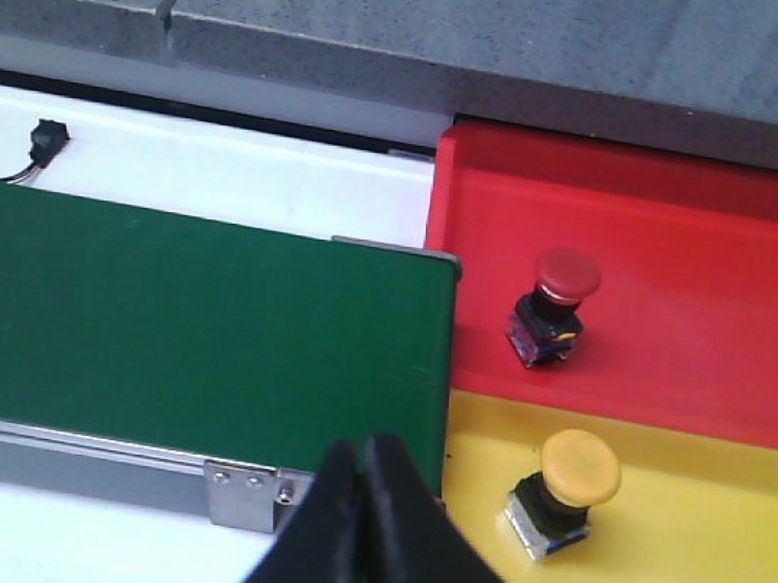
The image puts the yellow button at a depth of 33.6cm.
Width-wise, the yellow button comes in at 3.6cm.
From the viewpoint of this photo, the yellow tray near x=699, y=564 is 38.8cm away.
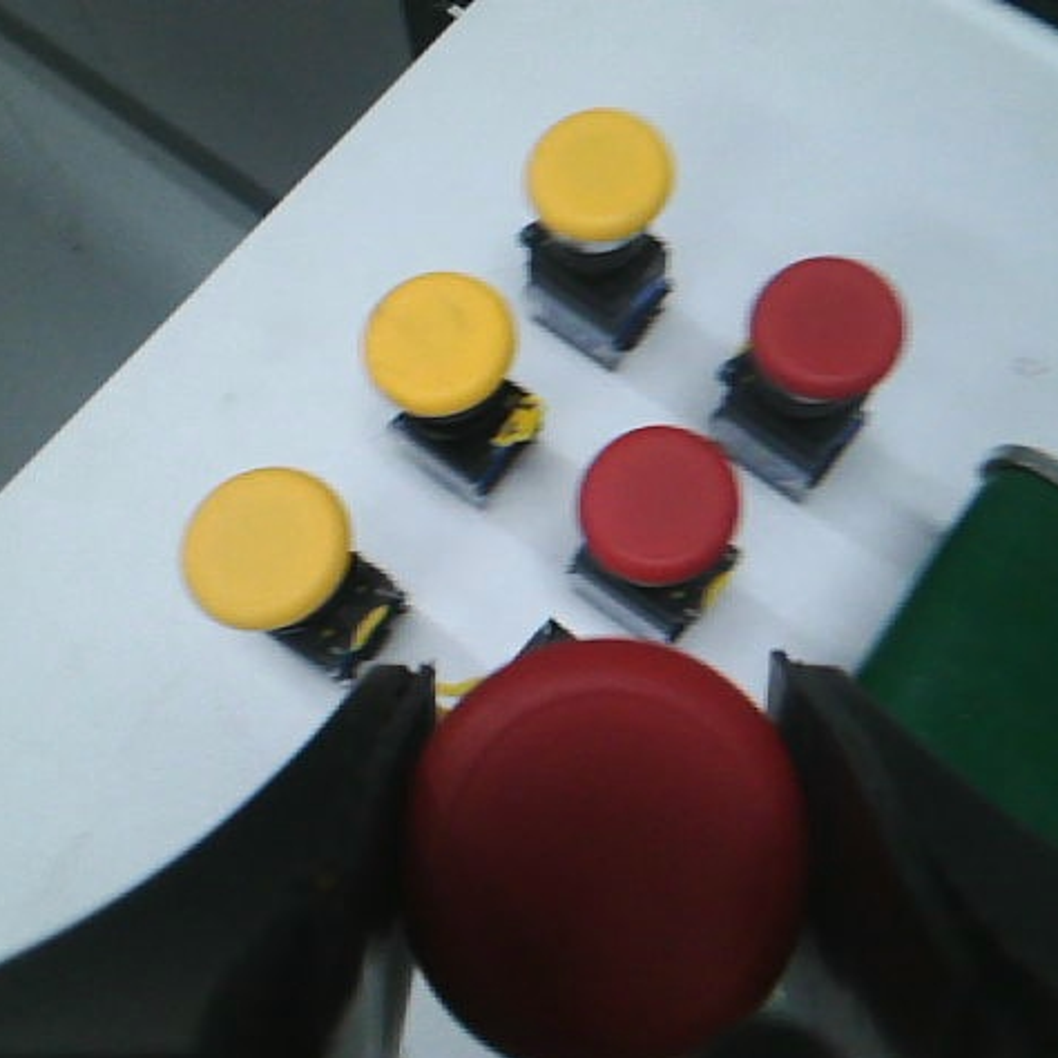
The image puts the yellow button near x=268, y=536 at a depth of 24.8cm.
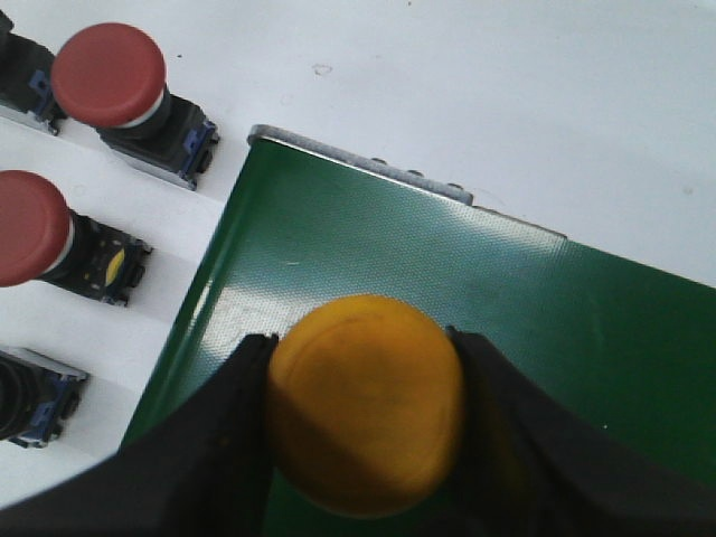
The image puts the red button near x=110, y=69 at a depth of 18.7cm.
